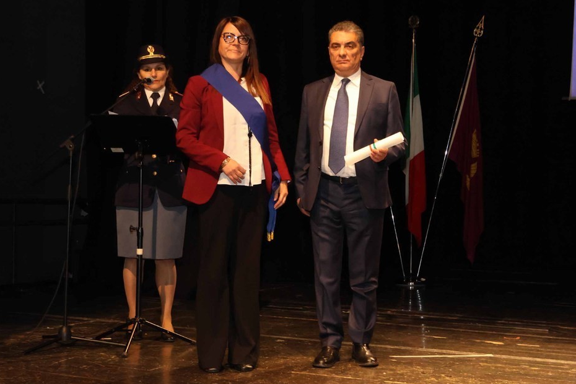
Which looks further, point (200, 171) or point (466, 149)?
point (466, 149)

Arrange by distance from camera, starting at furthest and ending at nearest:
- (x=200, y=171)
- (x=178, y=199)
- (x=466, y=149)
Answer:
1. (x=466, y=149)
2. (x=178, y=199)
3. (x=200, y=171)

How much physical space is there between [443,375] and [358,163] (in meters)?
1.01

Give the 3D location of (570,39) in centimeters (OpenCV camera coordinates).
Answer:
(265, -143, 705)

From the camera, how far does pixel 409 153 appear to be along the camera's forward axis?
6771 mm

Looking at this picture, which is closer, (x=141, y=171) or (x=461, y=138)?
(x=141, y=171)

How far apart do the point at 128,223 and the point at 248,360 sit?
3.60 ft

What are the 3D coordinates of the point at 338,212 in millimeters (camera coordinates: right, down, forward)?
(229, 91, 3418)

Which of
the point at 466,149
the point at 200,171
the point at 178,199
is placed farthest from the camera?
the point at 466,149

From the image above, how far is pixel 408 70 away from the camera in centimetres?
749

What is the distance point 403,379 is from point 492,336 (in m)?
1.23

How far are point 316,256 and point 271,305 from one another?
206 centimetres

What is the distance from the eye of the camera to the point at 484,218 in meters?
7.45

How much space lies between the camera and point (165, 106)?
4.09 metres

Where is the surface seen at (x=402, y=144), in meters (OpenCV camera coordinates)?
(0.50, -0.21, 3.30)

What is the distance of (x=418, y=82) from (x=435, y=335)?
11.0ft

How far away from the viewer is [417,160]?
684 centimetres

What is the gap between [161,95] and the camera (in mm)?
4146

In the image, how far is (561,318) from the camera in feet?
16.0

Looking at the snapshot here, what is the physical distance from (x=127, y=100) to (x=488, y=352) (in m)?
2.32

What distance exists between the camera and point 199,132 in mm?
3421

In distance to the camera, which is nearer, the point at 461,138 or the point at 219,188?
the point at 219,188

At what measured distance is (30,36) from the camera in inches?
269
